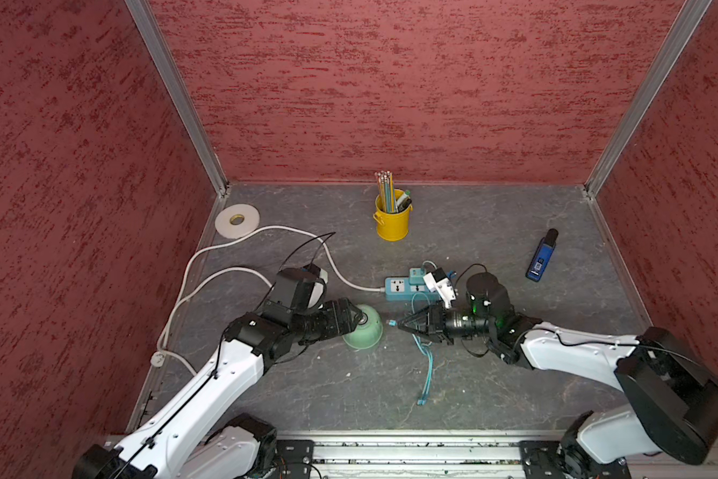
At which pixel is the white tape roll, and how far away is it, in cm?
(231, 225), 112.5 cm
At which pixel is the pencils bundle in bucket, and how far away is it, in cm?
(387, 206), 104.2 cm
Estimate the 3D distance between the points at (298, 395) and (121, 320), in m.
0.402
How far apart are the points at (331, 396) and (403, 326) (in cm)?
23.0
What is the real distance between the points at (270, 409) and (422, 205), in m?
0.677
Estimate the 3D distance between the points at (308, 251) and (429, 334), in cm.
47.8
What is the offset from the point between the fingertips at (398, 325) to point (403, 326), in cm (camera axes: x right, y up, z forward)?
1.1, 0.0, -1.0
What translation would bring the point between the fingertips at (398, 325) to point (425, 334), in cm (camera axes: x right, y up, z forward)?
5.2, -0.5, -4.8
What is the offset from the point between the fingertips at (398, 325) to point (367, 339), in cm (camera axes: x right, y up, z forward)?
-6.5, -3.4, 1.9
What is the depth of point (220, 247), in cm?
107.7
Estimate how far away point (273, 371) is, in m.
0.868
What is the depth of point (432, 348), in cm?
90.5
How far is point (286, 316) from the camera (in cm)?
62.0
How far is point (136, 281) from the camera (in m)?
0.863
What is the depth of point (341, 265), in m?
1.046
